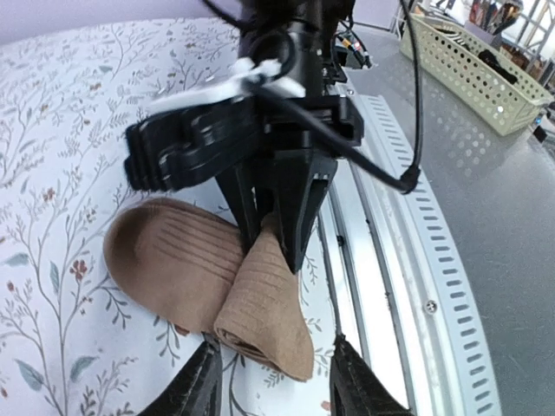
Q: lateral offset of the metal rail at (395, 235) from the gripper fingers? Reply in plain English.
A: Compared with the fingertips, the metal rail at (395, 235) sits off to the side by 100 mm to the right.
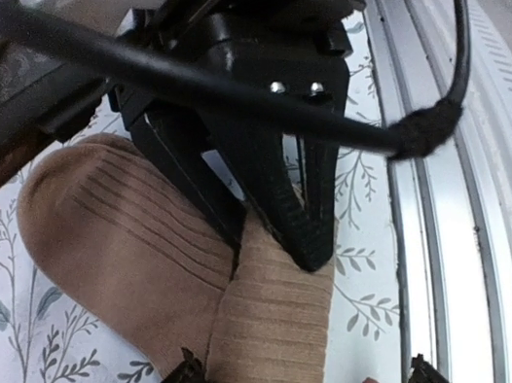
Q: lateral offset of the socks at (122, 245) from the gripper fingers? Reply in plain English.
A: Compared with the fingertips, the socks at (122, 245) sits off to the side by 85 mm to the left.
